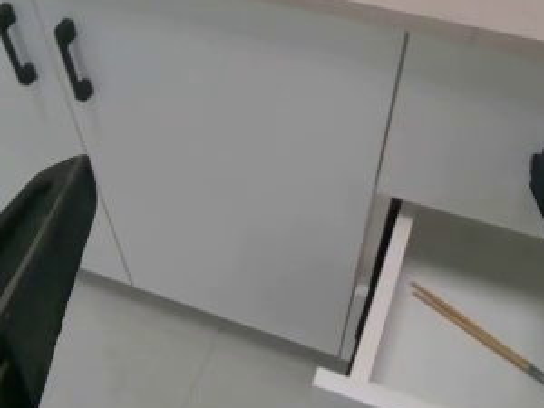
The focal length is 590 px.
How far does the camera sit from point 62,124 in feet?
2.556

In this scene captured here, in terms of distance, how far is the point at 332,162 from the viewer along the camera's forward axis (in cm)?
65.9

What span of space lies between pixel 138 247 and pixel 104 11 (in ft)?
1.420

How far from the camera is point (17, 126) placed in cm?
81.9

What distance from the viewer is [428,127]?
576 mm

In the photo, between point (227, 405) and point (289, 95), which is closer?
point (289, 95)

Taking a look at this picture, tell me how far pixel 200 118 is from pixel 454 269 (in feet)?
1.305

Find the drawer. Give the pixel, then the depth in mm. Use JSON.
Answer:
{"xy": [376, 318], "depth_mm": 611}

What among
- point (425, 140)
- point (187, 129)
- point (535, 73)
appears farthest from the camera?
point (187, 129)

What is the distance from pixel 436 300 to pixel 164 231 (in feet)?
1.296

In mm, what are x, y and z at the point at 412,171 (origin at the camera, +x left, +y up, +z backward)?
(-143, 35, -629)

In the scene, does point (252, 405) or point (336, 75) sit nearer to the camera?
point (336, 75)

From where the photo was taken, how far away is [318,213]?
0.733 metres

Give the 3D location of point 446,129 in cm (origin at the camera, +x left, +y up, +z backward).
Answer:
(-16.3, 7.1, -57.0)

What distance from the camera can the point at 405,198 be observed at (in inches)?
26.11

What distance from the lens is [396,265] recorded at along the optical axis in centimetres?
65.7

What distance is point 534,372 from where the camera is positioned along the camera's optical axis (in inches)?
28.64

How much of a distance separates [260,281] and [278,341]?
265mm
